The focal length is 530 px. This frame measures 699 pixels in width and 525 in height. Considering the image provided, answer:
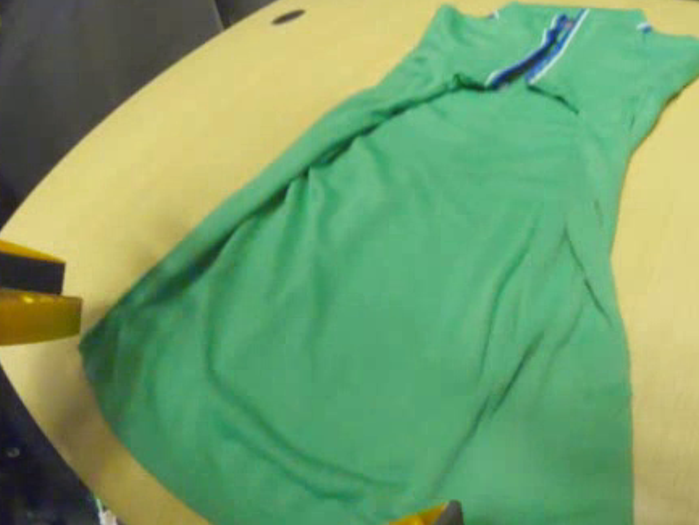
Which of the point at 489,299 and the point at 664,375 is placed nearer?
the point at 664,375

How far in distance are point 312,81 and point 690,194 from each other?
38.7cm

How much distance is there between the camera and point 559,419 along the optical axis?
194mm

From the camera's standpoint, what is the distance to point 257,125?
0.472 m

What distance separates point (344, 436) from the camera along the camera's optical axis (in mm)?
230

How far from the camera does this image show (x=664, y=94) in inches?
12.33

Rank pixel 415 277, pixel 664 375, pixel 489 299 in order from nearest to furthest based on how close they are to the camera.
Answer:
pixel 664 375, pixel 489 299, pixel 415 277

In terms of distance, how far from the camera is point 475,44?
1.438ft

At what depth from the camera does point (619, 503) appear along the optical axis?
16.0 cm

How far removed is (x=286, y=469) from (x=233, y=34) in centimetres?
75.9

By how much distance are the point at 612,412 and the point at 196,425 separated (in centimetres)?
21.4

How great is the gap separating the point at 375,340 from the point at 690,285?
16.2cm

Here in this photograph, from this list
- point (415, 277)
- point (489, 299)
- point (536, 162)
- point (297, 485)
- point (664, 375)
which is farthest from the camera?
point (536, 162)

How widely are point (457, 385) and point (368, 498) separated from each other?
7.2cm

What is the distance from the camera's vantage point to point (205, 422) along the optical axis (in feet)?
0.864

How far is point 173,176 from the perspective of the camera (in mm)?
467

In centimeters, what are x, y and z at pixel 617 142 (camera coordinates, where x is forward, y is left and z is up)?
(29.2, -16.6, 9.1)

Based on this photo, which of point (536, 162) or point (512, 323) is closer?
point (512, 323)

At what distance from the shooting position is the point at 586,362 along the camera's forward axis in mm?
205

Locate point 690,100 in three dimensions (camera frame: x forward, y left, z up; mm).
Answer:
(309, -240, 147)

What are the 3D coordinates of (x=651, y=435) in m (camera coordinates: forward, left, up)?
(0.173, -0.118, -0.082)

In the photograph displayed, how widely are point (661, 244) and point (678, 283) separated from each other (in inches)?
1.19

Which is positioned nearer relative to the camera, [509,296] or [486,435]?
[486,435]
